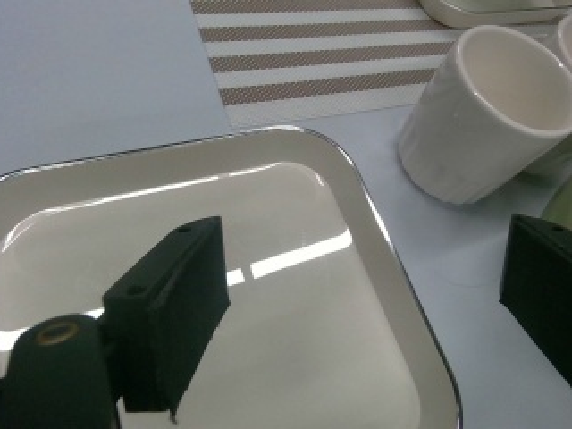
Operator: Tapping the strip on its right side as the camera sees it: will that move the strip away from the cup?
Robot: Yes
Operator: From the camera's view, which side of the strip should I push, right or left, to slide it toward the cup?
Robot: Left
